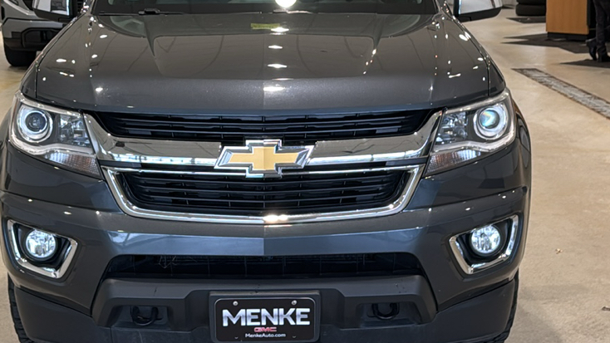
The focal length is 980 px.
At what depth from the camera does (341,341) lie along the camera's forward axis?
2521 mm

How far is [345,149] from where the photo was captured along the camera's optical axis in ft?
8.05

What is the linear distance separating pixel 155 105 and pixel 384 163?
59cm

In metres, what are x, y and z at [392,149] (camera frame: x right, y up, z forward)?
(0.22, 0.06, 2.46)

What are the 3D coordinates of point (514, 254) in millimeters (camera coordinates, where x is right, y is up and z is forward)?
(556, -220, 2638)

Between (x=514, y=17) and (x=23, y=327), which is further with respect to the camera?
(x=514, y=17)

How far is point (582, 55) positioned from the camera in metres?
13.4

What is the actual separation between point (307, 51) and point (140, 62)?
0.46 meters

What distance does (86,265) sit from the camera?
96.2 inches

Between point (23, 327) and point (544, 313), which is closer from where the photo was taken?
point (23, 327)

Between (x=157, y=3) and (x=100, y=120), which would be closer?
(x=100, y=120)

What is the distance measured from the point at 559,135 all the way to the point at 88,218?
5.51 meters

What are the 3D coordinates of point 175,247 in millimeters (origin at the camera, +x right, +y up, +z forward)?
(-318, -187, 2399)

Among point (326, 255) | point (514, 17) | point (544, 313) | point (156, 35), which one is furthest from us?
point (514, 17)

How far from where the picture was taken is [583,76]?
36.3 feet

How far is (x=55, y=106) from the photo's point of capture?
8.38 feet

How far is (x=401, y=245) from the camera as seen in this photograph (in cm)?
243

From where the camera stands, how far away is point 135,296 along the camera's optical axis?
241cm

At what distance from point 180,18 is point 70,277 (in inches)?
42.6

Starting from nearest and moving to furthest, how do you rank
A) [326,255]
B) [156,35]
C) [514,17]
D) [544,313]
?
[326,255] < [156,35] < [544,313] < [514,17]

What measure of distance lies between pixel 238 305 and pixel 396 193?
19.0 inches

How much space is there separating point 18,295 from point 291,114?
3.03 ft

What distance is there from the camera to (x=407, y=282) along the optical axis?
245 cm
